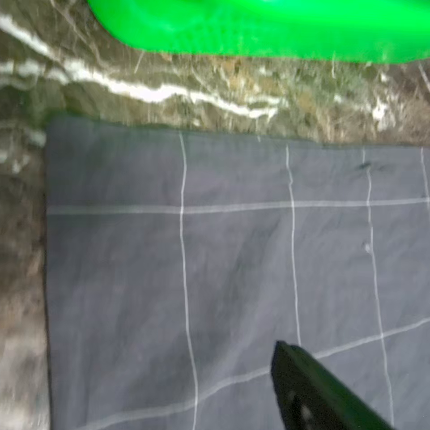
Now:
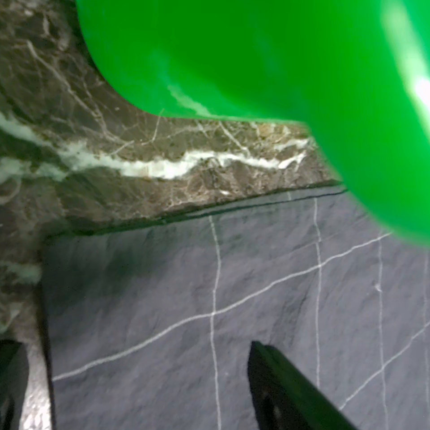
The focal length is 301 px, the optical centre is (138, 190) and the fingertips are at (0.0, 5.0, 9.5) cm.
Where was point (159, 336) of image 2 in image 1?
[133, 211]
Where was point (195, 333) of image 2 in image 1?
[165, 221]
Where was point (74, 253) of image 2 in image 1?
[68, 127]
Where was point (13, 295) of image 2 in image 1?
[25, 150]
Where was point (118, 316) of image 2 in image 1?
[98, 180]
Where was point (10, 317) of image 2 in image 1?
[22, 163]
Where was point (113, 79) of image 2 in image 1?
[105, 22]
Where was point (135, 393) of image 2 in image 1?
[110, 249]
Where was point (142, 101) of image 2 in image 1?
[123, 35]
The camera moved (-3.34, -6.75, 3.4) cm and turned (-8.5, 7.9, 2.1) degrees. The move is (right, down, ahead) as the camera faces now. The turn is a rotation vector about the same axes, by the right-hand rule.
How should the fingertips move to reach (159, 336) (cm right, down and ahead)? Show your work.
In image 1: (133, 211)
Lens distortion: small
Corrected for the turn = (133, 211) rotated by (8.5, -7.9, -2.1) degrees = (91, 167)
Parallax in y = 167 - 336 = -169 px
Pixels from centre = 167 - 190 = -23 px
Depth = (focal length · move down - pixels from centre · move ahead) / parallax = (301 · (-6.75) - (-23) · 3.4) / (-169) = (-2031.75 - (-78.2)) / (-169) = -1953.55 / (-169) = 11.6 cm
Right of the camera ≈ 0.8 cm
Down from the camera ≈ 5.2 cm
From the fingertips = (right, down, depth) - fingertips = (0.8, 5.2, 11.6) - (0.0, 5.0, 9.5) = (0.8, 0.2, 2.1) cm
Between the fingers? no
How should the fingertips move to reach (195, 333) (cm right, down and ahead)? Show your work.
In image 1: (165, 221)
Lens distortion: small
Corrected for the turn = (165, 221) rotated by (8.5, -7.9, -2.1) degrees = (124, 176)
Parallax in y = 176 - 333 = -157 px
Pixels from centre = 176 - 190 = -14 px
Depth = (focal length · move down - pixels from centre · move ahead) / parallax = (301 · (-6.75) - (-14) · 3.4) / (-157) = (-2031.75 - (-47.6)) / (-157) = -1984.15 / (-157) = 12.6 cm
Right of the camera ≈ 2.4 cm
Down from the camera ≈ 5.6 cm
From the fingertips = (right, down, depth) - fingertips = (2.4, 5.6, 12.6) - (0.0, 5.0, 9.5) = (2.4, 0.6, 3.1) cm
Between the fingers? no
